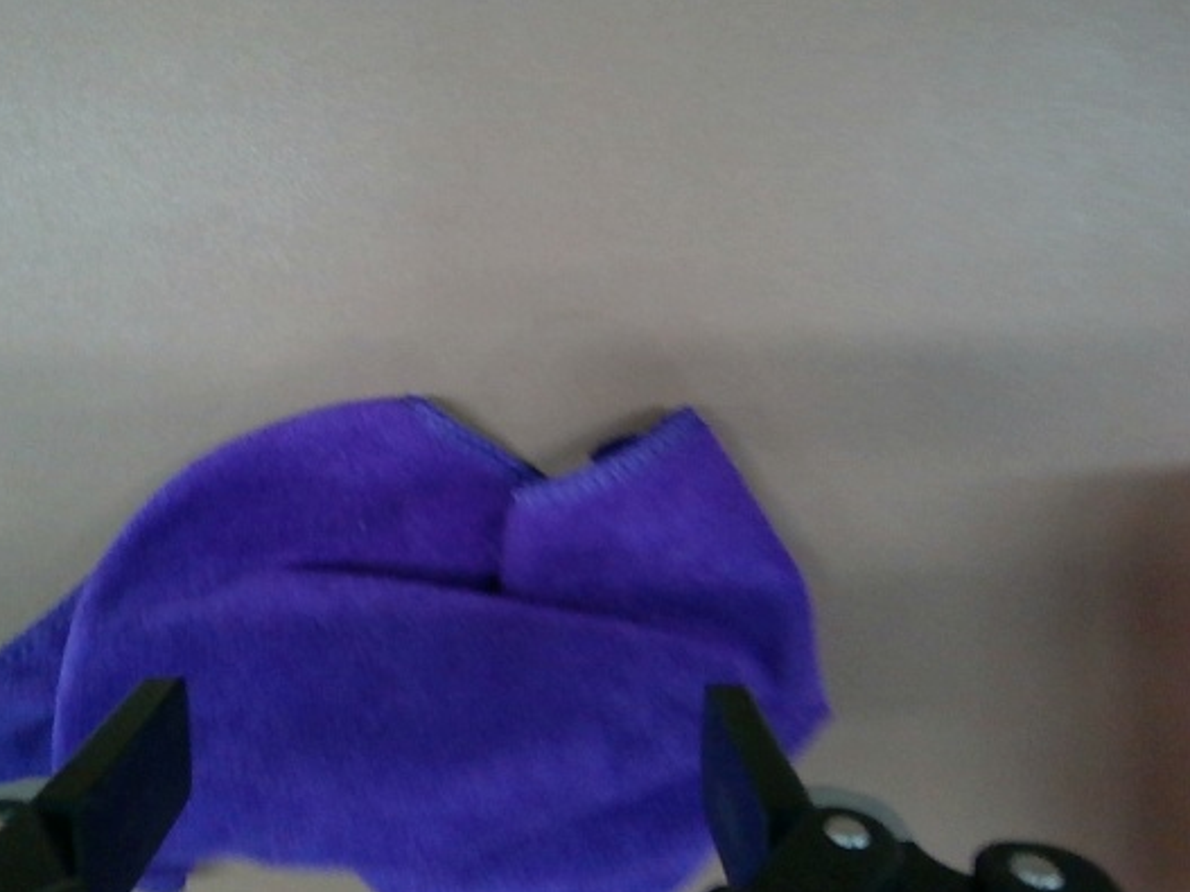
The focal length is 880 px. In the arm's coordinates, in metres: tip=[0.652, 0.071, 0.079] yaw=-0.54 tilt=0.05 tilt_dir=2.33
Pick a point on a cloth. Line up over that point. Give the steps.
Cloth: at (448, 651)
Spot straight below the gripper: (477, 594)
Gap right in the picture ≈ -0.007 m
Gap up in the picture ≈ -0.012 m
Picture right, in the arm's axes = (cos(yaw), sin(yaw)) = (cos(-0.54), sin(-0.54)) = (0.858, -0.514)
Picture up, in the arm's axes = (-sin(yaw), cos(yaw)) = (0.514, 0.858)
Move = gap right × picture right + gap up × picture up = -0.007 × (0.858, -0.514) + (-0.012) × (0.514, 0.858) = (-0.012, -0.007) m
Target = tip + move = (0.652, 0.071) + (-0.012, -0.007) = (0.640, 0.064) m
Distance to move = √((-0.012)² + (-0.007)²) = 0.014 m
Lined up before the move (within 0.02 m)? 0.014 < 0.02, so yes
